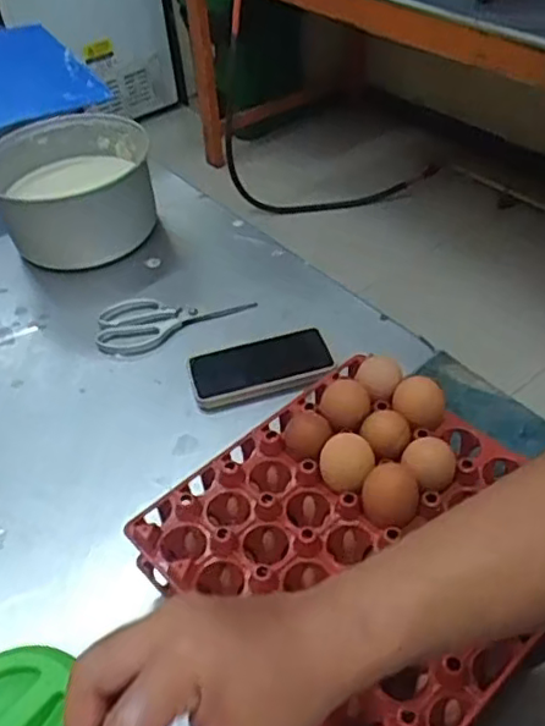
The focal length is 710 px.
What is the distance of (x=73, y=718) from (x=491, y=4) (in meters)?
1.809

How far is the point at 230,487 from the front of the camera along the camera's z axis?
0.607 meters

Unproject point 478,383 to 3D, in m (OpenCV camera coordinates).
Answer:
(0.230, 0.022, 0.789)

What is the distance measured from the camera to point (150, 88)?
2.710 m

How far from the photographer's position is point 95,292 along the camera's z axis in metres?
0.936

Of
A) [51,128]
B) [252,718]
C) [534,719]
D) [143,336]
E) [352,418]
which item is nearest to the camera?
[252,718]

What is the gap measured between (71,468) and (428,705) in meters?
0.443

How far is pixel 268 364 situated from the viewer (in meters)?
0.815

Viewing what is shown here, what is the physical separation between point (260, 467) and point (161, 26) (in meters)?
2.255

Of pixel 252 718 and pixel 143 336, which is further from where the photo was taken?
pixel 143 336

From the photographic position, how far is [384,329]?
868 millimetres

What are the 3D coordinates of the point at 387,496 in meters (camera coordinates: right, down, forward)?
(0.091, 0.105, 0.560)

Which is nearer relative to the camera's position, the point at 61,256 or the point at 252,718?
the point at 252,718

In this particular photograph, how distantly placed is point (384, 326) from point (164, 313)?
274 mm

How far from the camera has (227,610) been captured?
1.080 feet

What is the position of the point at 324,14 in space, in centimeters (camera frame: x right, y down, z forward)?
(13.0, -87.3, 177.0)

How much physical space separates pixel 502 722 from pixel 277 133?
94.61 inches

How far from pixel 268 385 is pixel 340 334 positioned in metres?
0.136

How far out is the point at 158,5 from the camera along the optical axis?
7.820 ft

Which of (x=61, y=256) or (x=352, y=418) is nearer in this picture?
(x=352, y=418)

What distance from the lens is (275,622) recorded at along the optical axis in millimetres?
332

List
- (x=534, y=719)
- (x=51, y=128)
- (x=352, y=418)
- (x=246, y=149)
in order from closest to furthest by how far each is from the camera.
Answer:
(x=534, y=719) → (x=352, y=418) → (x=51, y=128) → (x=246, y=149)

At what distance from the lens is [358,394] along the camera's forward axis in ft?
2.092
